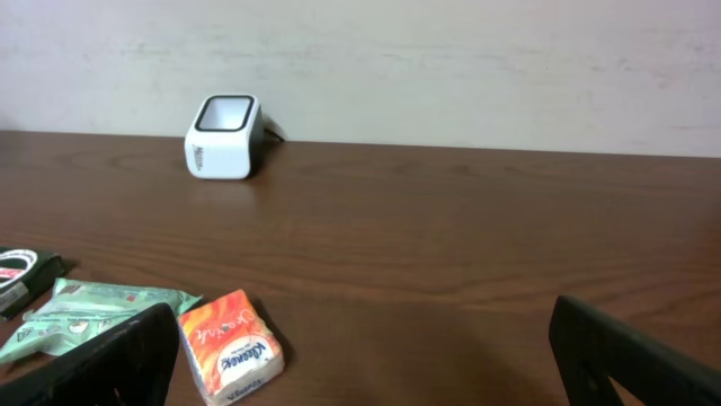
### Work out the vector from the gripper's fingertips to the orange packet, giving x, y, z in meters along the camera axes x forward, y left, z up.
0.143, 0.080, -0.063

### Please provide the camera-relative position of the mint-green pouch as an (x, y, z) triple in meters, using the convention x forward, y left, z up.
0.274, 0.204, -0.079

